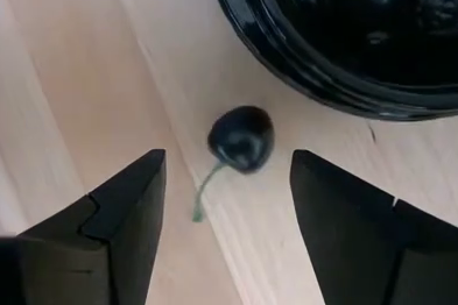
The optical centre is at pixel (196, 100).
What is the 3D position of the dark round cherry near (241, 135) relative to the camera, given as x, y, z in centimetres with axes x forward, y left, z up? (14.6, -1.7, -1.4)
